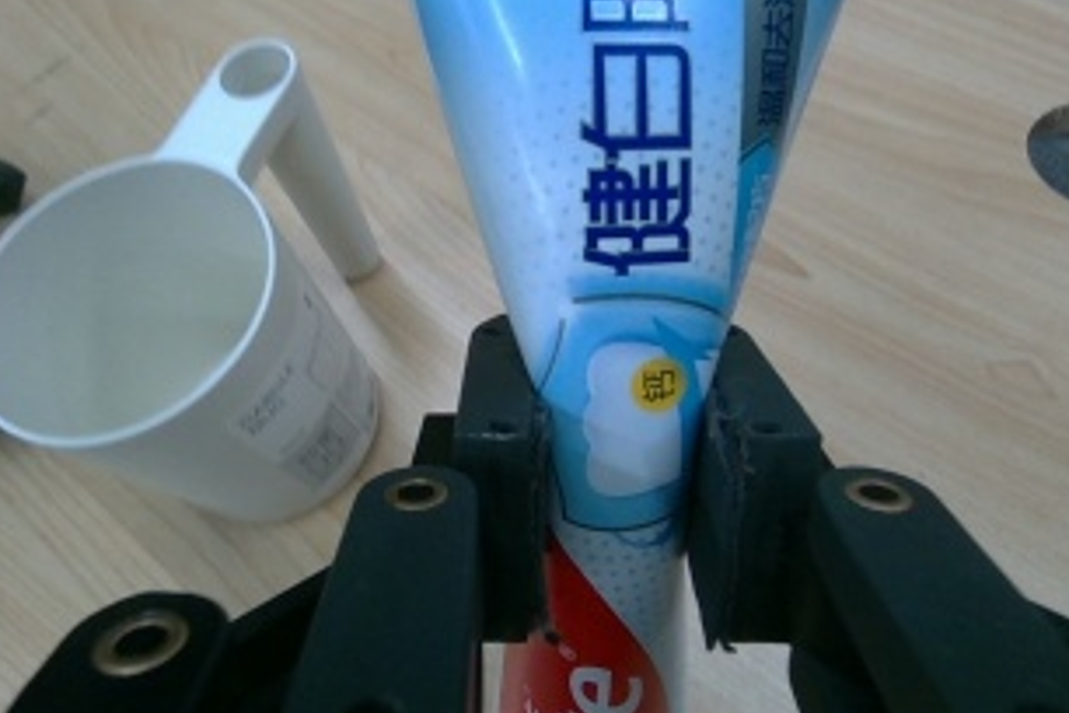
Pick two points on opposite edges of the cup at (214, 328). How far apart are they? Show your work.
Physical size ≈ 11.1 cm
Edges: (91, 172), (339, 487)
Apparent size = sqrt((339 - 91)^2 + (487 - 172)^2) = 401 px
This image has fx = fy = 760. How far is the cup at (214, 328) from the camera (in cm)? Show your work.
Depth = focal length * physical size / apparent size = 760 * 11.1 / 401 = 21.0 cm
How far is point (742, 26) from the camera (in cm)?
7.0
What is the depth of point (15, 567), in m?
0.24
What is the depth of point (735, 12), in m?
0.07
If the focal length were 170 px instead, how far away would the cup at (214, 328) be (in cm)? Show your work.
Depth = focal length * physical size / apparent size = 170 * 11.1 / 401 = 4.7 cm
